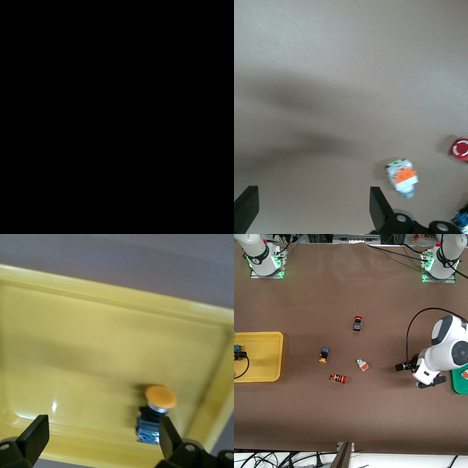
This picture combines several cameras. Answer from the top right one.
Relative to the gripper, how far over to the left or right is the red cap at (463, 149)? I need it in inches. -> 9.3 in to the right
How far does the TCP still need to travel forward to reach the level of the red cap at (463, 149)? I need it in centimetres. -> 14.7 cm
